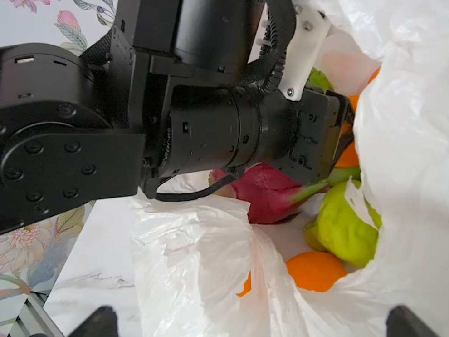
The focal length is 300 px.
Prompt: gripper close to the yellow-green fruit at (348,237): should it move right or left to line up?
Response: Right

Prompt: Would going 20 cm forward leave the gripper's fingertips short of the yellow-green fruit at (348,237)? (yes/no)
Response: No

